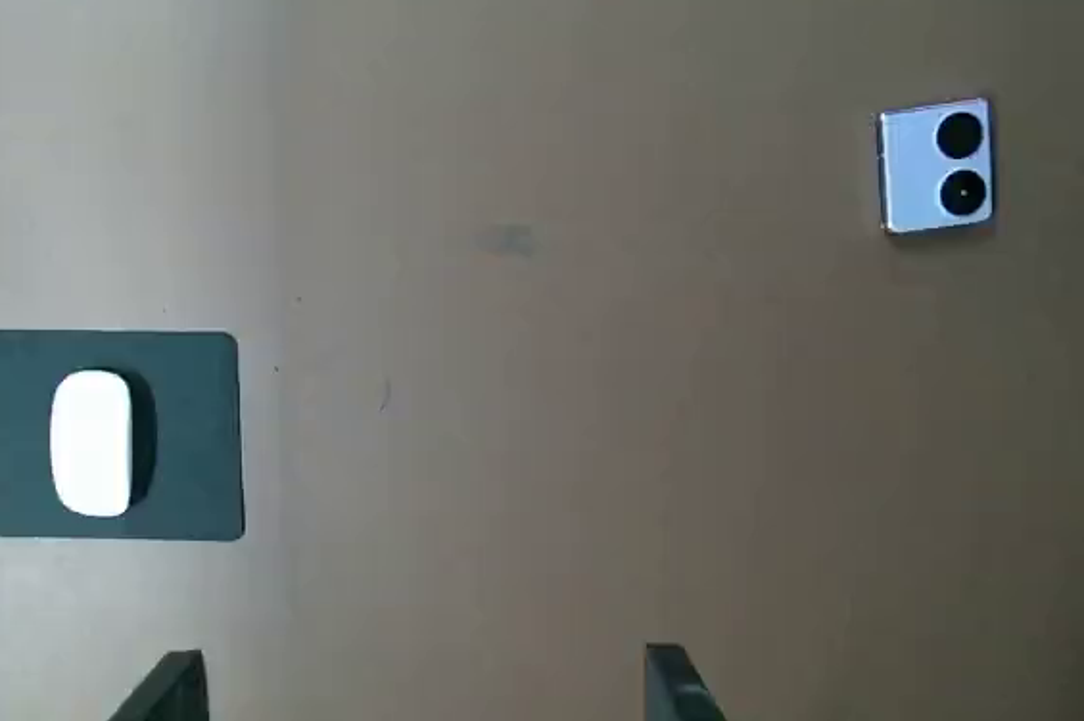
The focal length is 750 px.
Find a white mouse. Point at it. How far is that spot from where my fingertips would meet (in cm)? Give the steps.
Where the fingertips would meet: pixel (431, 652), depth ≈ 15.6 cm
White mouse: pixel (93, 407), depth ≈ 55.4 cm
Ahead = object depth − fingertip depth = 55.4 − 15.6 = 39.8 cm
Right of the fingertips ≈ -27.6 cm
Down from the fingertips ≈ -4.3 cm
Distance = √(ahead² + right² + down²) = √(39.8² + (-27.6)² + (-4.3)²) = 48.6 cm
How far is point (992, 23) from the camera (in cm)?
52.2
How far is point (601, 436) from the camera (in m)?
0.57
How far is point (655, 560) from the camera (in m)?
0.58
